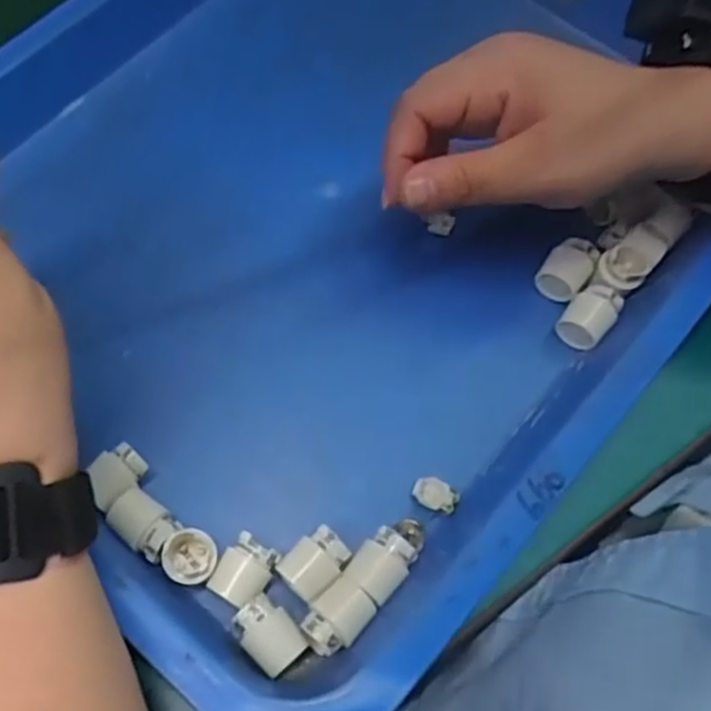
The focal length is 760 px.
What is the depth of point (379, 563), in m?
0.301
